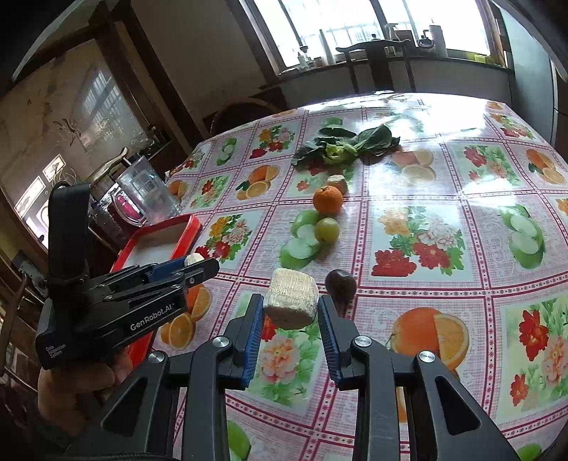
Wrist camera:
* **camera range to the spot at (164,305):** 4.6 in
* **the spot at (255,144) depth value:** 17.1 in
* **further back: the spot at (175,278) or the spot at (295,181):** the spot at (295,181)
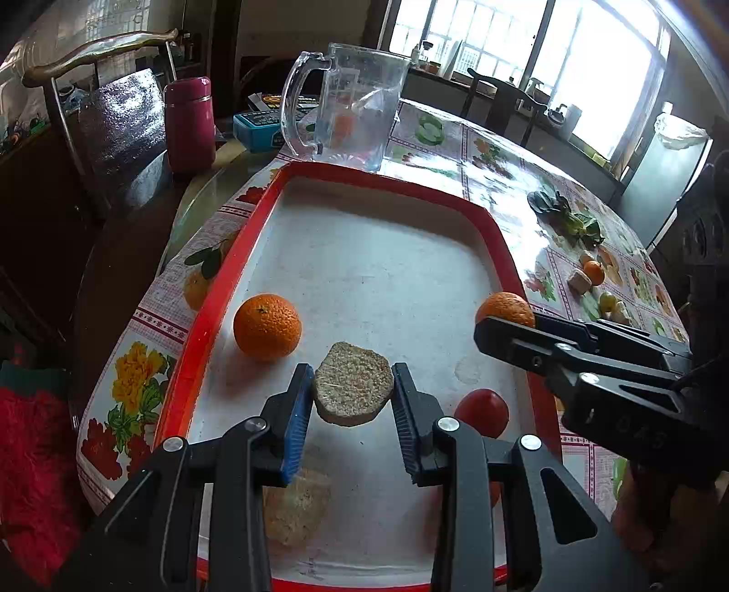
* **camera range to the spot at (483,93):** 41.8 in
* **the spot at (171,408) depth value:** 3.8 in
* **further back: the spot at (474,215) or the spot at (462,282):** the spot at (474,215)
